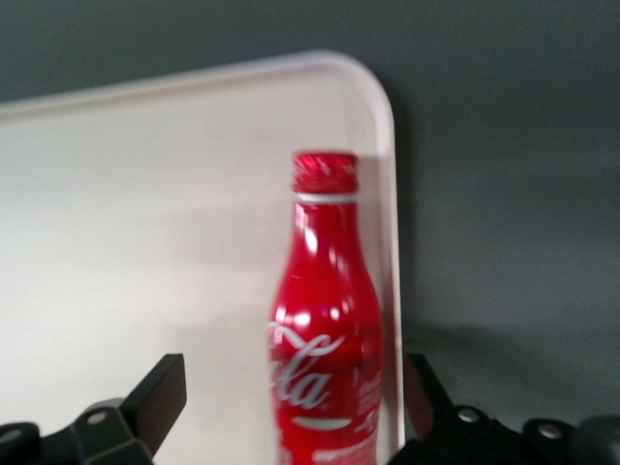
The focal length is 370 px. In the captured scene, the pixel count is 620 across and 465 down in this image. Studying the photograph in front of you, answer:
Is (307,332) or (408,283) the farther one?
(408,283)

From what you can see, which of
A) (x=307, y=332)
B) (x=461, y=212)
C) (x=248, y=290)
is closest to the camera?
(x=307, y=332)

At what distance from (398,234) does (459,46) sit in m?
0.091

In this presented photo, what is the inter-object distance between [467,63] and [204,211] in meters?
0.153

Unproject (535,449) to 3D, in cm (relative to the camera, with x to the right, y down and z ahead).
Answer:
(5.1, 5.0, 8.5)

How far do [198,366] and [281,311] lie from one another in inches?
3.91

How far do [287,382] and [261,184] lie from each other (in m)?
0.100

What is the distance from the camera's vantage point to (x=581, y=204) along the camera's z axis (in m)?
0.164

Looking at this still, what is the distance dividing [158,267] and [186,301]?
2.7cm

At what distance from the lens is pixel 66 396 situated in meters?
0.258

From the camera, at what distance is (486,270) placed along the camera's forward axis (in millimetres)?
178

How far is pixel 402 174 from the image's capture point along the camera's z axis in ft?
0.603

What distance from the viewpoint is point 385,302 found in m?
0.190

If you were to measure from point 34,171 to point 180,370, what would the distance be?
7.51 inches

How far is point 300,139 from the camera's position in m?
0.191

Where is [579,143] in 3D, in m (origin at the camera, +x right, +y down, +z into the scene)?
(0.116, -0.039, 0.161)

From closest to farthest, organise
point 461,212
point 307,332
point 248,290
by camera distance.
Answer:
point 307,332 → point 461,212 → point 248,290

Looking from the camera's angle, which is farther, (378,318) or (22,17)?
(22,17)

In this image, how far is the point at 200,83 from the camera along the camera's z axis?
202 mm

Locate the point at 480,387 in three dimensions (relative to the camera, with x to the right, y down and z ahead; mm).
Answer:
(84, 78, 186)

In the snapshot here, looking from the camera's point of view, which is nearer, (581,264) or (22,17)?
(581,264)

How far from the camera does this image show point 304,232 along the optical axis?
15.7 centimetres

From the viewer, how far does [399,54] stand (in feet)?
0.575
